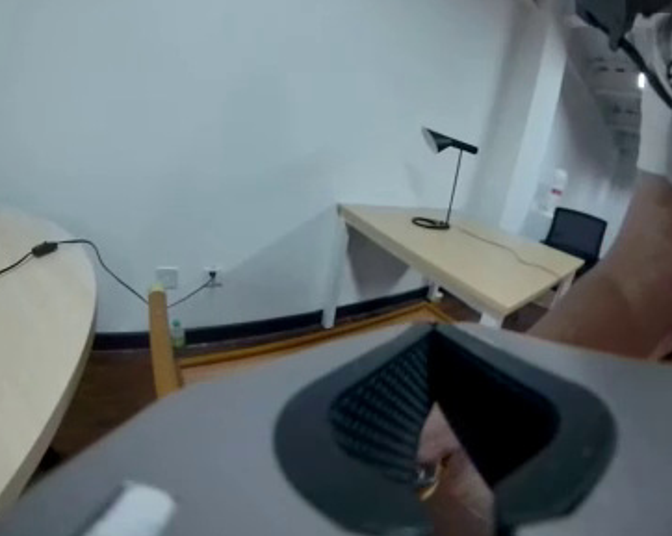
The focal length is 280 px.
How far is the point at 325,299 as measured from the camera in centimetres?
163.7

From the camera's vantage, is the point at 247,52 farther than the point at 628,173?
No

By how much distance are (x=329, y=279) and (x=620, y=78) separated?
4239mm

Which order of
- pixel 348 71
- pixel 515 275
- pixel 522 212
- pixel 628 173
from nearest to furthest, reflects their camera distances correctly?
pixel 515 275 < pixel 348 71 < pixel 522 212 < pixel 628 173

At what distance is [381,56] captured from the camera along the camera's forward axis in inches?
42.41

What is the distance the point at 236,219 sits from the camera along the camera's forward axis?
1.206 metres

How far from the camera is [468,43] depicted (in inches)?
47.61

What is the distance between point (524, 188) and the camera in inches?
71.55

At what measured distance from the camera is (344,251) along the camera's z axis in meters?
1.476

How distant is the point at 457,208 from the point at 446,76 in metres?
0.949

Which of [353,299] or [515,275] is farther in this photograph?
[353,299]

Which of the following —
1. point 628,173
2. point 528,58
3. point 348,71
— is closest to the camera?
point 348,71

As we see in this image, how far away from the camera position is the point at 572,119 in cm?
225.3

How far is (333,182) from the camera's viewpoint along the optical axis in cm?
131.7

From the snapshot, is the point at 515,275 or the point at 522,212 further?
the point at 522,212

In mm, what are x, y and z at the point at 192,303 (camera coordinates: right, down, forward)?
(-642, 176, 1292)

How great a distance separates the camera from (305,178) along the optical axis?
4.098 ft

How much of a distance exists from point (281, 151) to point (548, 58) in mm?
2081

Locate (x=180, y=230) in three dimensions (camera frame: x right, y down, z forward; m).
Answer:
(-0.629, -0.121, 1.125)

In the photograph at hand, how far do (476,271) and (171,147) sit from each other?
1.178 meters

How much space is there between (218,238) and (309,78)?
0.777m

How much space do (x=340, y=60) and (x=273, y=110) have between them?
38.1cm

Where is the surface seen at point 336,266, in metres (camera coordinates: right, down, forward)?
(0.004, -0.009, 1.515)
